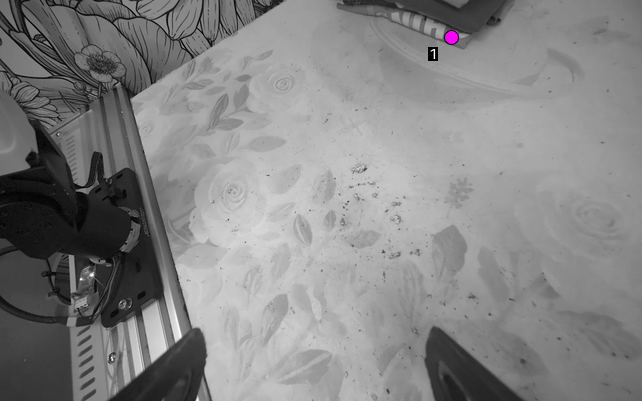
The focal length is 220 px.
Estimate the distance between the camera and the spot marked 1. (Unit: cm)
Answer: 29.9 centimetres
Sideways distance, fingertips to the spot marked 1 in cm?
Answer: 18.7 centimetres to the right
